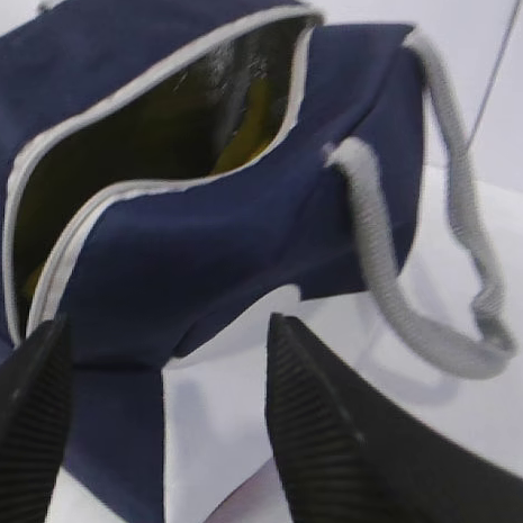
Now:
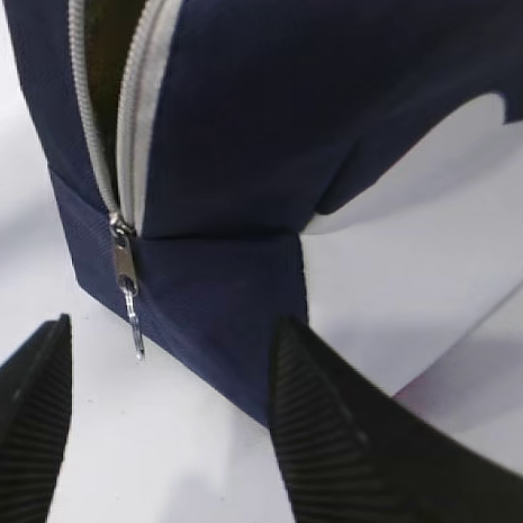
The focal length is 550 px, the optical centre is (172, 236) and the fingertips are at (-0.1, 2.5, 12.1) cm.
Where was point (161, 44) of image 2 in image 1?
[71, 257]
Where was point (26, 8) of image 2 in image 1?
out of view
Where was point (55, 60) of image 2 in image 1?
out of view
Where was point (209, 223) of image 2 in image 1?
[94, 360]
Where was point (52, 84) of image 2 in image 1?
out of view
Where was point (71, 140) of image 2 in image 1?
out of view
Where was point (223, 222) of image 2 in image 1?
[105, 359]
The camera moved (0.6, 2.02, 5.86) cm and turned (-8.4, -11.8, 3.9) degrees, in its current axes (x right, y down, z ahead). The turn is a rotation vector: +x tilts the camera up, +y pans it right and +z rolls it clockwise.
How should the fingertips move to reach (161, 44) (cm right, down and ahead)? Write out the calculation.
Match in image 1: (71, 257)
Lens distortion: small
Corrected for the turn = (71, 257) rotated by (8.4, 11.8, -3.9) degrees = (184, 179)
Disparity in y = 179 - 44 = 135 px
Pixels from centre = 179 - 236 = -57 px
Depth = (focal length * move down - pixels from centre * move ahead) / disparity = (550 * 2.02 - (-57) * 5.86) / 135 = (1111 - (-334.02)) / 135 = 1445.02 / 135 = 10.7 cm
Right of the camera = (x - centre x) * depth / focal length = (161 - 172) * 10.7 / 550 = -0.2 cm
Down from the camera = (y - centre y) * depth / focal length = (44 - 236) * 10.7 / 550 = -3.7 cm
Offset = (right, down, depth) - fingertips = (-0.2, -3.7, 10.7) - (-0.1, 2.5, 12.1) = (-0.1, -6.2, -1.4) cm
Is that point where the fingertips would close? no
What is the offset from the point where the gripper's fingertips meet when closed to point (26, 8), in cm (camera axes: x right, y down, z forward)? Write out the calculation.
Match in image 1: out of view, so can't triangulate
Estimated depth ≈ 15.2 cm
Right of the camera = (x - centre x) * depth / focal length = (26 - 172) * 15.2 / 550 = -4.0 cm
Down from the camera = (y - centre y) * depth / focal length = (8 - 236) * 15.2 / 550 = -6.3 cm
Offset = (right, down, depth) - fingertips = (-4.0, -6.3, 15.2) - (-0.1, 2.5, 12.1) = (-3.9, -8.8, 3.1) cm
Is that point where the fingertips would close? no
